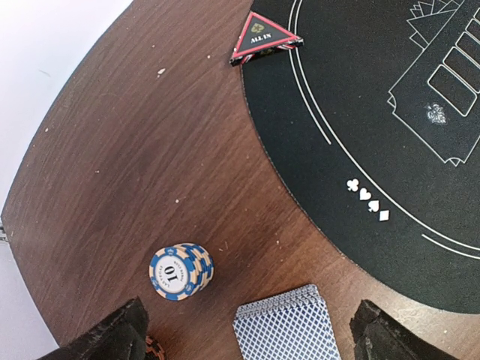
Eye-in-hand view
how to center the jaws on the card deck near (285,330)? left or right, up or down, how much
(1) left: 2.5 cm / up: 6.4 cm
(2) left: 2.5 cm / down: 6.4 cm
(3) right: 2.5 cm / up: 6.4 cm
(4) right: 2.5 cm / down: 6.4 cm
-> 4
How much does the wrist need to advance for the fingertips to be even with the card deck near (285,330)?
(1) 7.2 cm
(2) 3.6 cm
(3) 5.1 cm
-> 2
